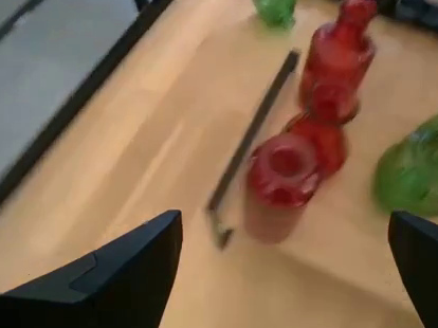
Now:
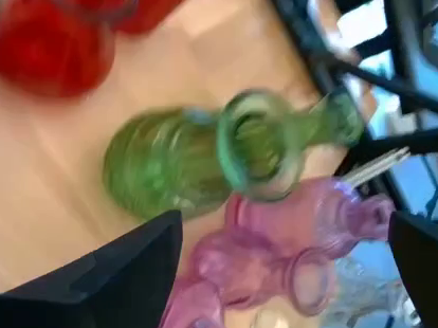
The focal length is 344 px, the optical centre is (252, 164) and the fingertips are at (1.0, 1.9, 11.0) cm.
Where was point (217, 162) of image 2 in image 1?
out of view
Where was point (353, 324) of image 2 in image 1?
out of view
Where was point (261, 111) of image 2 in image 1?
out of view
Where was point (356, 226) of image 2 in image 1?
out of view
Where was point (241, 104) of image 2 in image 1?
out of view
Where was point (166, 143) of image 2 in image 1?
[416, 161]
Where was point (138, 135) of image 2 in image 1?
[391, 166]
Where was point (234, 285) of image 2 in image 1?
out of view
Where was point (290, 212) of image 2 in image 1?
out of view
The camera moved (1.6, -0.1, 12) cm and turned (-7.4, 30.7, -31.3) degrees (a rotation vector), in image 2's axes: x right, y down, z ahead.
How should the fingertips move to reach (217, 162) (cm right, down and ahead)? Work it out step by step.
Same point in image 1: out of view, so can't triangulate
Depth ~ 15.9 cm
Right of the camera = (x - centre x) * depth / focal length = (217 - 252) * 15.9 / 344 = -1.6 cm
Down from the camera = (y - centre y) * depth / focal length = (162 - 164) * 15.9 / 344 = -0.1 cm
From the fingertips = (right, down, depth) - fingertips = (-1.6, -0.1, 15.9) - (1.0, 1.9, 11.0) = (-2.6, -2.0, 4.9) cm
Would the fingertips close on that exact spot? no
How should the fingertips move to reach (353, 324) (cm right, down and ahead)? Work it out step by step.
Same point in image 1: out of view, so can't triangulate
Depth ~ 28.1 cm
Right of the camera ~ 8.4 cm
Down from the camera ~ 13.2 cm
From the fingertips = (right, down, depth) - fingertips = (8.4, 13.2, 28.1) - (1.0, 1.9, 11.0) = (7.4, 11.3, 17.1) cm
Would the fingertips close on that exact spot? no
